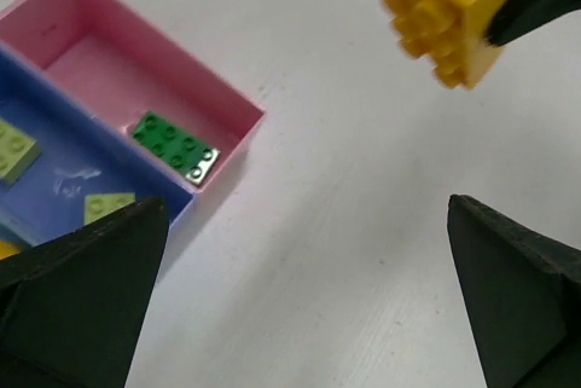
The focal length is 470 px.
From the camera's view, to sweep the green brick seen at [175, 146] away from the gripper, do you sweep to the right?
No.
I want a half-size crop that excludes the green brick seen at [175, 146]. Which half do I discard, right or left?
Left.
